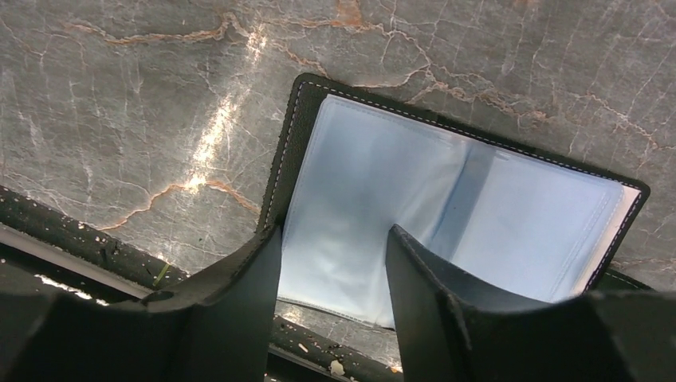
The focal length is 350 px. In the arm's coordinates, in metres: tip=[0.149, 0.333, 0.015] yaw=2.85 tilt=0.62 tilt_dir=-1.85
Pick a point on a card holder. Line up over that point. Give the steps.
Card holder: pixel (517, 212)
Where the gripper would land: (333, 231)
Gap right in the image: about 0.079 m
Gap up in the image: about 0.009 m
Image right, in the arm's axes = (cos(yaw), sin(yaw)) = (cos(2.85), sin(2.85)) = (-0.958, 0.287)
Image up, in the arm's axes = (-sin(yaw), cos(yaw)) = (-0.287, -0.958)
Move = gap right * image right + gap up * image up = 0.079 * (-0.958, 0.287) + 0.009 * (-0.287, -0.958) = (-0.078, 0.014) m
Goal = tip + move = (0.149, 0.333) + (-0.078, 0.014) = (0.071, 0.347) m
Length of the move = sqrt((-0.078)^2 + 0.014^2) = 0.079 m
Already lined up (within 0.02 m)? 0.079 >= 0.02, so no
